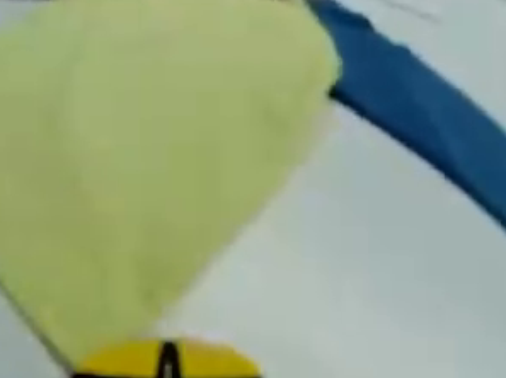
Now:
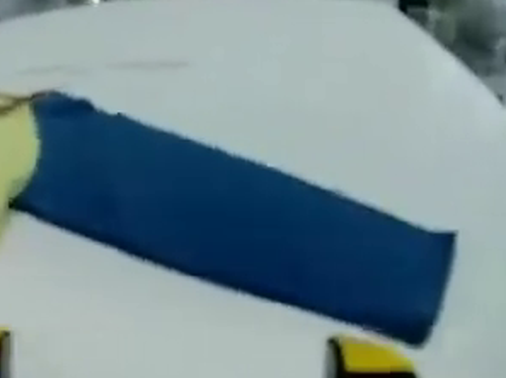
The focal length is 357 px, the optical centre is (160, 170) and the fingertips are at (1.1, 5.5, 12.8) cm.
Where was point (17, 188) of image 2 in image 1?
[327, 77]
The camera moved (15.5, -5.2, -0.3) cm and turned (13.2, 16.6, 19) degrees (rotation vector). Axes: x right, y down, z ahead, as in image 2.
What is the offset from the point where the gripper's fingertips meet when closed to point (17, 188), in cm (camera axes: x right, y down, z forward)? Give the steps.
In image 1: (327, 77)
Lens distortion: too large to triangulate
Depth ≈ 28.1 cm
Right of the camera ≈ -11.9 cm
Down from the camera ≈ 1.5 cm
From the fingertips = (right, down, depth) − fingertips = (-11.9, 1.5, 28.1) − (1.1, 5.5, 12.8) = (-13.0, -4.0, 15.3) cm
Would closing now pinch that exact spot? no
